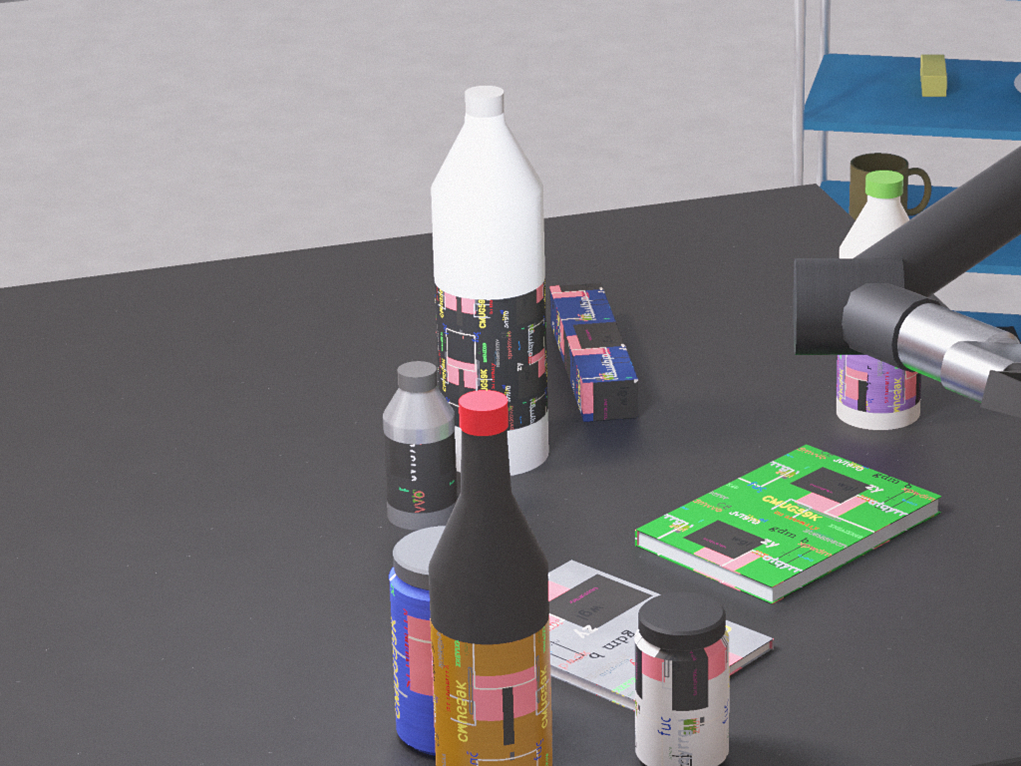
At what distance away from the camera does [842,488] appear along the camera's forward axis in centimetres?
244.3

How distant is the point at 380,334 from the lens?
2.774 m

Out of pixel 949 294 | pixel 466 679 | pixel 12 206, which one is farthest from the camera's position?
pixel 12 206

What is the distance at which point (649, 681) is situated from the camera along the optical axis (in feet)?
6.773

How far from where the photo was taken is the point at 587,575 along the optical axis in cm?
233.3

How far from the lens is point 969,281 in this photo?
5.127 m

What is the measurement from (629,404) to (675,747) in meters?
0.567

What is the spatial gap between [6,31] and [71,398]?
3.916 meters

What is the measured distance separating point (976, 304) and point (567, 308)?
242.1 cm

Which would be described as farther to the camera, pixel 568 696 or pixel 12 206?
pixel 12 206

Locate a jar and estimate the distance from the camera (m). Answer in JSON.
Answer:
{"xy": [682, 681], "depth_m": 2.054}

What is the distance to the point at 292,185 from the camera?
5606mm

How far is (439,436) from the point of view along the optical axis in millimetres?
2399

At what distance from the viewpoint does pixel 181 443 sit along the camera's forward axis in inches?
101.59

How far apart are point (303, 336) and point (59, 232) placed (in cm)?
272.4

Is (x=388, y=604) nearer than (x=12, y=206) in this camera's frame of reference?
Yes

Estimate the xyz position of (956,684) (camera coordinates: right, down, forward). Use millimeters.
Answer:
(313, 212, 2193)

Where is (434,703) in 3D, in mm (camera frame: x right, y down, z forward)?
(-49, 206, 2009)
